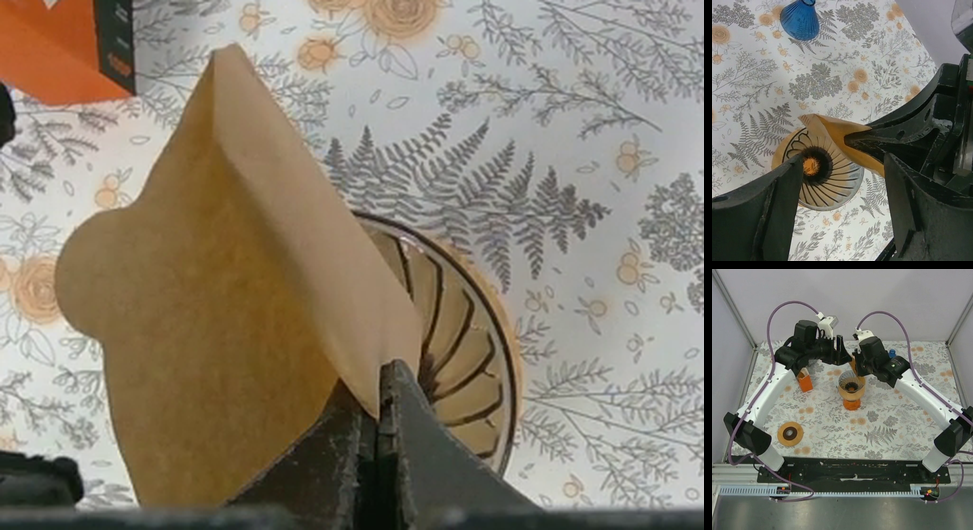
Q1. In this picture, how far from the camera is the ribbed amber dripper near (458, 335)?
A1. 22.2 centimeters

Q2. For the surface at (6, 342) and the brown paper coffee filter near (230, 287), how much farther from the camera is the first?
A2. 32.6 centimeters

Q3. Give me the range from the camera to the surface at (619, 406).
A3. 38.4 centimeters

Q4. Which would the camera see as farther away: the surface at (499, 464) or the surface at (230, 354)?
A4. The surface at (499, 464)

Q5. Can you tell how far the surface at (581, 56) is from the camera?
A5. 40.4 centimeters

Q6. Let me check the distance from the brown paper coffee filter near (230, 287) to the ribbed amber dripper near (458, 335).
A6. 11.8 centimeters

